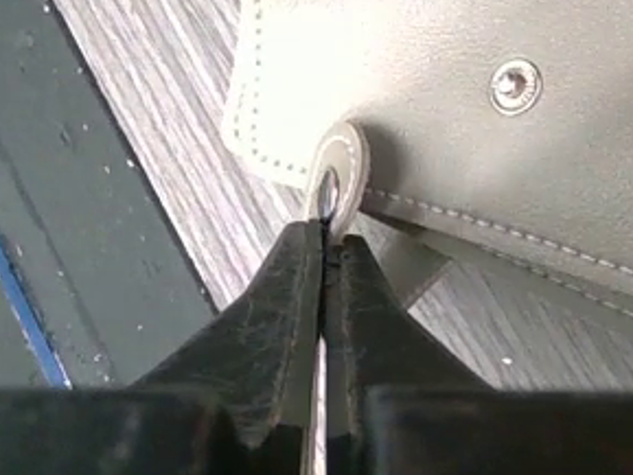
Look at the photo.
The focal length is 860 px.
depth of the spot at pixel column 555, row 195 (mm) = 125
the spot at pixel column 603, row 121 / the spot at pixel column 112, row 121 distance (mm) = 122
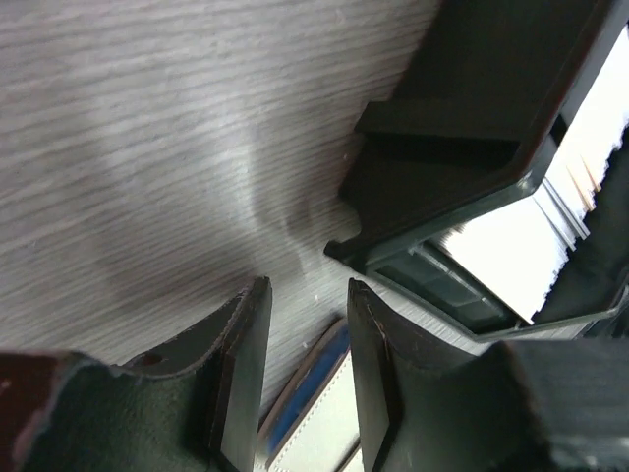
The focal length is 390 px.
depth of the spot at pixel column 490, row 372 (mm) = 38
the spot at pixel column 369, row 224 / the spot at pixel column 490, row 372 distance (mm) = 102
